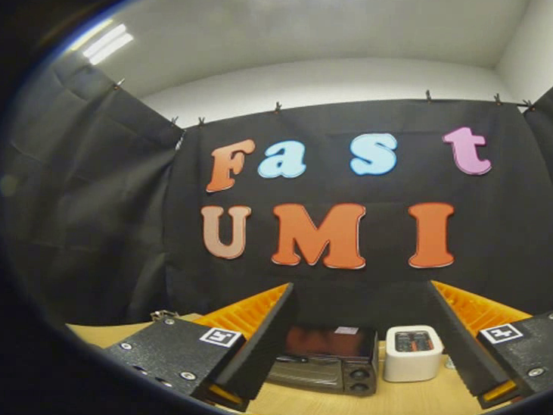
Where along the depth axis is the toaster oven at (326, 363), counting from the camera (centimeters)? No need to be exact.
About 37 cm.

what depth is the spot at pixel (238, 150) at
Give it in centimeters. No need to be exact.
About 125 cm.

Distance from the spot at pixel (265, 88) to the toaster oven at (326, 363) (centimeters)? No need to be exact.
About 265 cm.

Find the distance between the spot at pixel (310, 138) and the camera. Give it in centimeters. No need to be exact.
About 111 cm.

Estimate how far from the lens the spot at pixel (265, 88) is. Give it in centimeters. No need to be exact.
About 236 cm.

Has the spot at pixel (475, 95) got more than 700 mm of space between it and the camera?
Yes.

